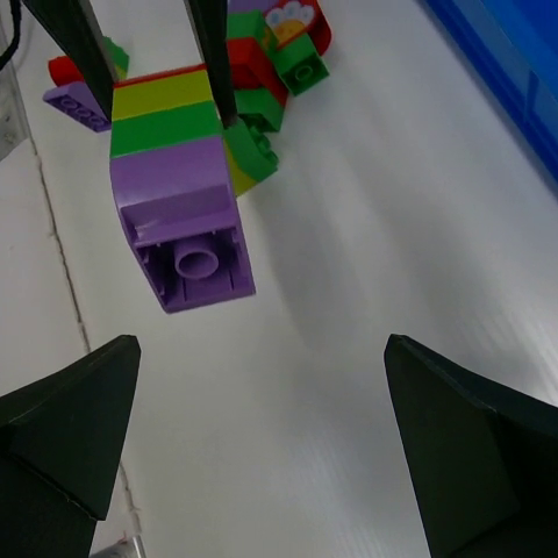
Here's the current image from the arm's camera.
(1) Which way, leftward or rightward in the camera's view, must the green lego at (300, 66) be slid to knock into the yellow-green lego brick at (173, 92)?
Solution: Leftward
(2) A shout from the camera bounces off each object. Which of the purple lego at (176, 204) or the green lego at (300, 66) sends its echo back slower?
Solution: The green lego
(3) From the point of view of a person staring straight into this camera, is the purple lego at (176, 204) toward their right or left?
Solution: Right
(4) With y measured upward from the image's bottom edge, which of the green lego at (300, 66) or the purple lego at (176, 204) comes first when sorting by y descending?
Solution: The green lego
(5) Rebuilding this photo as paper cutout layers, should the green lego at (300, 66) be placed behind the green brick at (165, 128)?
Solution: Yes
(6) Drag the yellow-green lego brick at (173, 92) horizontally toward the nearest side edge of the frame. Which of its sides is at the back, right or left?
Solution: Right
